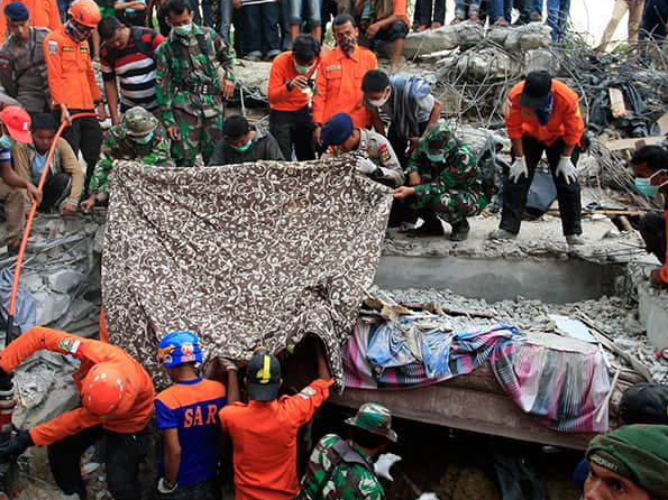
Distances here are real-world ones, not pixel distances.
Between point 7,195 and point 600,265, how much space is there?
16.6 ft

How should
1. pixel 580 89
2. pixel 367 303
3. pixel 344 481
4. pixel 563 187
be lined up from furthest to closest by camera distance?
1. pixel 580 89
2. pixel 563 187
3. pixel 367 303
4. pixel 344 481

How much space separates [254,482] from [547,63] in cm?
739

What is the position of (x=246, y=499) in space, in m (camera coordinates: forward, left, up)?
(4.48, 0.54, -1.54)

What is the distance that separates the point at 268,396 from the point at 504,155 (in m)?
4.91

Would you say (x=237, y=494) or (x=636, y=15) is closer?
(x=237, y=494)

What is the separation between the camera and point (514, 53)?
9597mm

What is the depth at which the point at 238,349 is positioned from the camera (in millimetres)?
4729

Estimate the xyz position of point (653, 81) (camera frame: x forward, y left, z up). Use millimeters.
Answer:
(9838, -4364, 2309)

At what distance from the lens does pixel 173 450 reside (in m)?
4.39

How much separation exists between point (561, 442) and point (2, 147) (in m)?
4.73

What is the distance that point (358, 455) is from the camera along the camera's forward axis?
400 cm

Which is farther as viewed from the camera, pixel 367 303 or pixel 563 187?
pixel 563 187

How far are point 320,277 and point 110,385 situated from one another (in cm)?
154

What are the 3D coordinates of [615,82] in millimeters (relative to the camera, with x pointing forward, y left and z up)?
(9827, -3843, 2294)

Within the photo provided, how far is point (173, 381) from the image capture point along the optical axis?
4646mm

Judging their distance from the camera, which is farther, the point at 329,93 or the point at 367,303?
the point at 329,93

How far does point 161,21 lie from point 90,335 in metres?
5.10

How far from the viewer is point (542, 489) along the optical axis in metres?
4.90

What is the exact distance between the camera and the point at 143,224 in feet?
17.7

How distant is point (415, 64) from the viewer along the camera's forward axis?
1015cm

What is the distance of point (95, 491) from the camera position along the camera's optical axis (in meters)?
5.49

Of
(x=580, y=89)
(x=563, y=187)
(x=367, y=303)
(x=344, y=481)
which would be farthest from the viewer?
(x=580, y=89)
